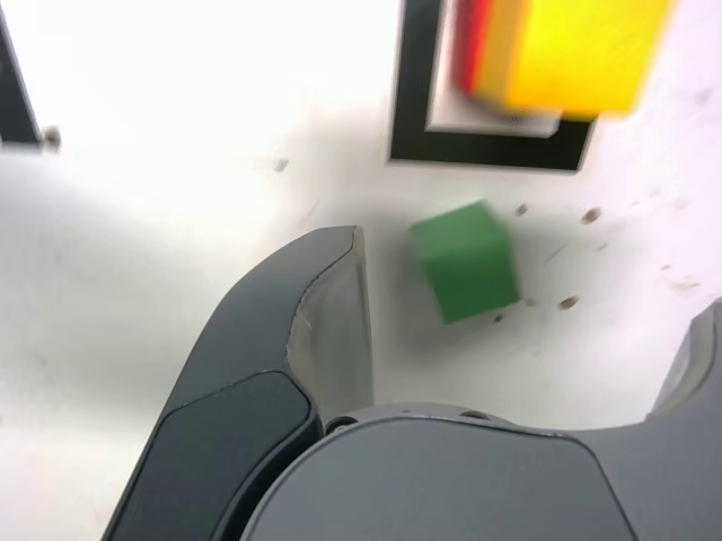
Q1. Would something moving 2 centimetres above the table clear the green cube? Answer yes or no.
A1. no

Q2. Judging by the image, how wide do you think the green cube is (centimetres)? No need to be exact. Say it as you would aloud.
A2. four centimetres

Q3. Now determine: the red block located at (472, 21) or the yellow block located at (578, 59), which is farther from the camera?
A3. the red block

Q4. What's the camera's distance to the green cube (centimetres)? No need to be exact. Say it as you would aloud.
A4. twenty centimetres

